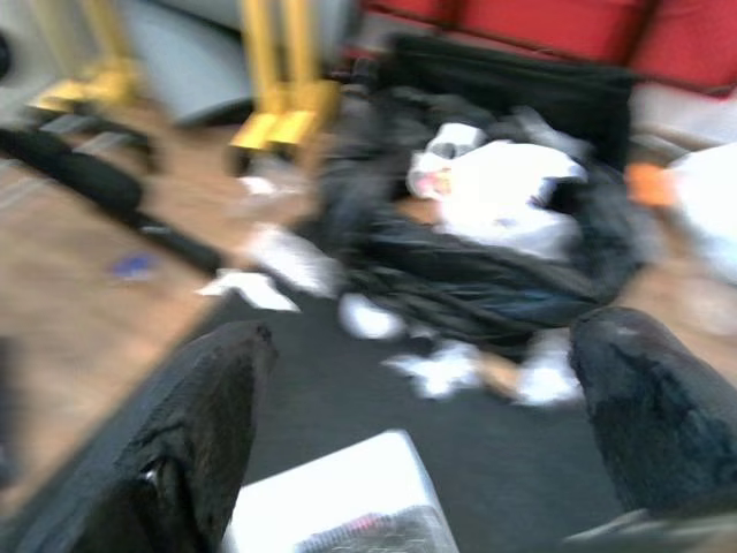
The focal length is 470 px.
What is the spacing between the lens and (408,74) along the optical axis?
901mm

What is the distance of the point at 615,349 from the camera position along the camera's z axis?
0.271 feet

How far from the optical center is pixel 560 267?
0.688 meters

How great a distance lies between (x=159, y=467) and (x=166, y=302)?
902mm

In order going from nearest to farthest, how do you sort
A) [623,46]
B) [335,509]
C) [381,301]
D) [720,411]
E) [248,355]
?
[720,411] < [248,355] < [335,509] < [381,301] < [623,46]

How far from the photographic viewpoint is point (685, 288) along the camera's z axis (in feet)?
3.016

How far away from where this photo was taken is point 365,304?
0.804 m

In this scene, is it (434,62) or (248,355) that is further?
(434,62)

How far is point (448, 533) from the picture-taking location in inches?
25.07

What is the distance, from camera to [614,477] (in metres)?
0.085

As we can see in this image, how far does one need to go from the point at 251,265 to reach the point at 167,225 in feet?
0.585

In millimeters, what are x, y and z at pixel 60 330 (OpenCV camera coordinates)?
(-567, 109, 856)

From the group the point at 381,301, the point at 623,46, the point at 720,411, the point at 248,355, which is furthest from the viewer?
the point at 623,46

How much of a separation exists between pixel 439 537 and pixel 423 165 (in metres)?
0.613

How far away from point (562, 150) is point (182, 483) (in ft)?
2.898

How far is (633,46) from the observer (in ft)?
3.050

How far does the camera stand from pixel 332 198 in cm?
75.6

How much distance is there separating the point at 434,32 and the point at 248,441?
1.179 metres

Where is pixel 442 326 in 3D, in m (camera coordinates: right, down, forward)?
(0.123, 0.093, 0.781)

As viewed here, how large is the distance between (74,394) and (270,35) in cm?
80.2

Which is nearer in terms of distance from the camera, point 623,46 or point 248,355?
point 248,355

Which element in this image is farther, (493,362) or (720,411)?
(493,362)

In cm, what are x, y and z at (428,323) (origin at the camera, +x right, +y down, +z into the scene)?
(10.1, 8.8, 78.5)
